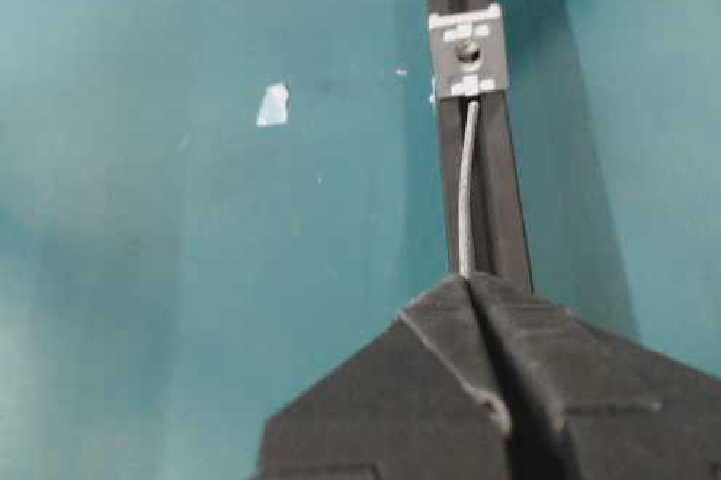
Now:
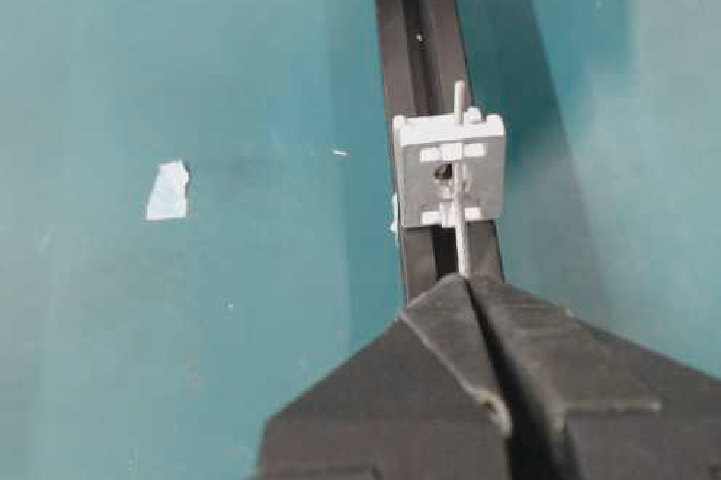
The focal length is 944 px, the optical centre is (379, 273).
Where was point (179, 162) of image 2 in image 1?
[281, 84]
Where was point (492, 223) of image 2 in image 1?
[503, 94]
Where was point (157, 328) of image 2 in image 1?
[265, 198]
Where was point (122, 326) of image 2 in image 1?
[240, 198]
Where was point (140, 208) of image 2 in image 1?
[252, 117]
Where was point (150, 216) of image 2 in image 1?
[259, 122]
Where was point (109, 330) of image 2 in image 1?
[230, 201]
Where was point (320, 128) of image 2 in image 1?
[387, 56]
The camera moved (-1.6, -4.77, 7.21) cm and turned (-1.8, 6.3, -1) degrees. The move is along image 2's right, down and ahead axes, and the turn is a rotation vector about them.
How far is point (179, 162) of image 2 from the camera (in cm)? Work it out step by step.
Same point in image 1: (281, 84)
Lens distortion: small
Without the rotation = (281, 84) rotated by (1.8, -6.3, 1) degrees = (177, 47)
Parallax in y = 47 - 162 = -115 px
Pixels from centre = 47 - 273 = -226 px
Depth = (focal length * move down - pixels from centre * move ahead) / parallax = (944 * (-4.77) - (-226) * 7.21) / (-115) = (-4502.88 - (-1629.46)) / (-115) = -2873.42 / (-115) = 25.0 cm
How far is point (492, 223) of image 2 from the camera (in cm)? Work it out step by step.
Same point in image 1: (503, 94)
Lens distortion: small
Without the rotation = (503, 94) rotated by (1.8, -6.3, 1) degrees = (402, 66)
Parallax in y = 66 - 223 = -157 px
Pixels from centre = 66 - 273 = -207 px
Depth = (focal length * move down - pixels from centre * move ahead) / parallax = (944 * (-4.77) - (-207) * 7.21) / (-157) = (-4502.88 - (-1492.47)) / (-157) = -3010.41 / (-157) = 19.2 cm
